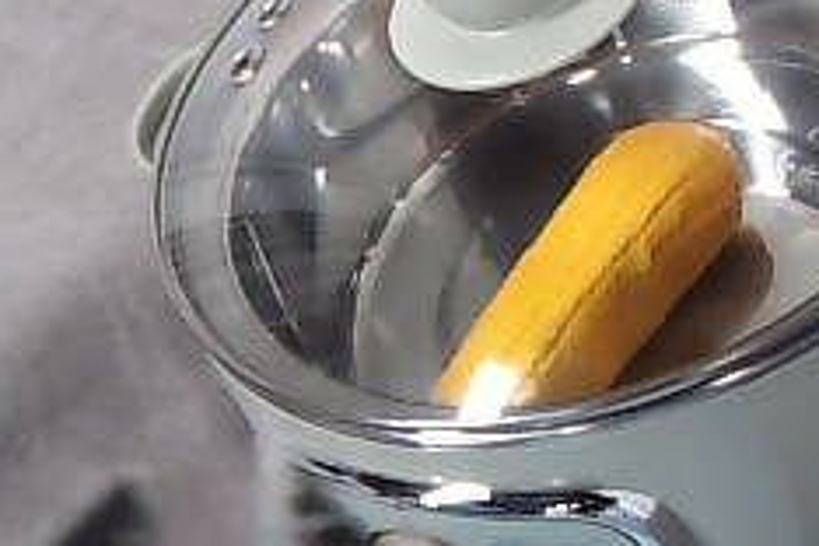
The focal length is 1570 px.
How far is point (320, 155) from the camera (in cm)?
50.9
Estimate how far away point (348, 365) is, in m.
0.47
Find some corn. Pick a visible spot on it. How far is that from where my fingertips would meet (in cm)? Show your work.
Where the fingertips would meet: at (216, 509), depth ≈ 13.4 cm
Corn: at (652, 208), depth ≈ 44.0 cm
Forward = object depth − fingertip depth = 44.0 − 13.4 = 30.6 cm
Right of the fingertips ≈ 12.1 cm
Down from the fingertips ≈ -2.5 cm
Total distance = √(forward² + right² + down²) = √(30.6² + 12.1² + (-2.5)²) = 33.0 cm
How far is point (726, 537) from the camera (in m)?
0.37
